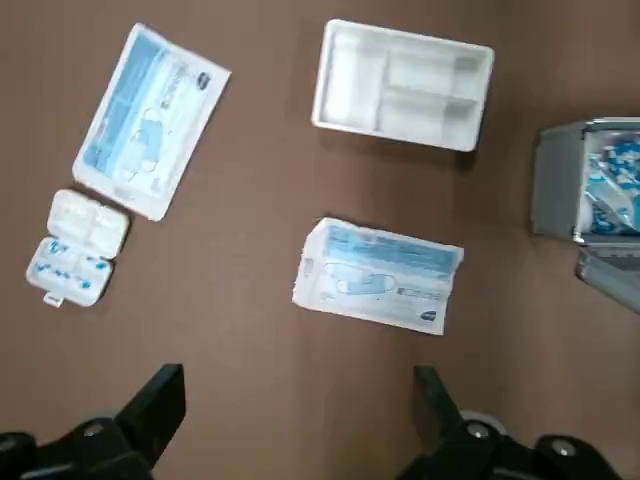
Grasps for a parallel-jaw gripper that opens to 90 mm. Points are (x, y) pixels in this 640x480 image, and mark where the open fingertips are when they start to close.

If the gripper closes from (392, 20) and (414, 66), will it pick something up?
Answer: Yes

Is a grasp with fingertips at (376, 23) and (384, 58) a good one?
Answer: Yes

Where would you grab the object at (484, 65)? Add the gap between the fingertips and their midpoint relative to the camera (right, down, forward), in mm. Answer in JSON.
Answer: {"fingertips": [[405, 58], [408, 30]], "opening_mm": 38, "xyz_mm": [122, -290, 555]}

